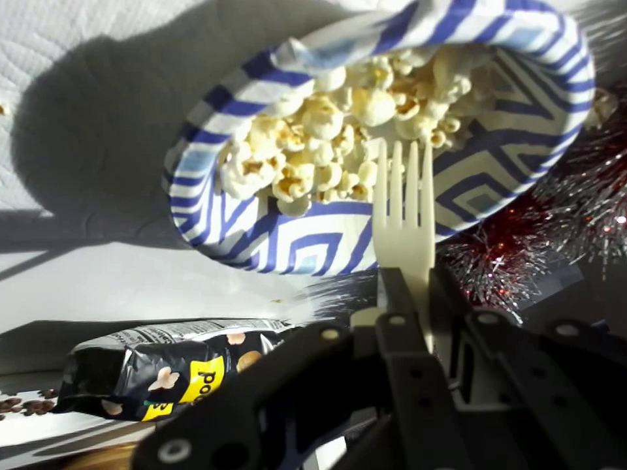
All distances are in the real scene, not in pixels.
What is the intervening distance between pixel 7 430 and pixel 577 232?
0.54 meters

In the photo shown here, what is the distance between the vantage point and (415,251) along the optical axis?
16.5 centimetres

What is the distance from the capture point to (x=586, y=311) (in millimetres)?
474

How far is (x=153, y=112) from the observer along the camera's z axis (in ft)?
0.54

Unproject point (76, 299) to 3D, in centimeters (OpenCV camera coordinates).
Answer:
(-13.7, 3.7, 28.4)

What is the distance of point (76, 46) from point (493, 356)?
13.6 centimetres

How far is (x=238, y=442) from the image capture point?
3.39 inches

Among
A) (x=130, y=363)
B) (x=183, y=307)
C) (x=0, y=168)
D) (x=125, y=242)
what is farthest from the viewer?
(x=183, y=307)

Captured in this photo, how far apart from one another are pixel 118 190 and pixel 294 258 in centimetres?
7.9

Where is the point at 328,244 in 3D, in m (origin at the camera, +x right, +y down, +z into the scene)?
(0.007, 0.004, 0.222)

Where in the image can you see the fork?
(403, 239)

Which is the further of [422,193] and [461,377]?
[422,193]

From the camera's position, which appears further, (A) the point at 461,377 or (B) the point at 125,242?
(B) the point at 125,242

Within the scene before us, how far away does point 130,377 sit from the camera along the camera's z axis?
0.27 meters

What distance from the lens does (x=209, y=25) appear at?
0.462 ft

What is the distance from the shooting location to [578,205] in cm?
24.4

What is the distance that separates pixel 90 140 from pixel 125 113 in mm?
18

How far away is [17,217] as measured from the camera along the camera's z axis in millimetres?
200
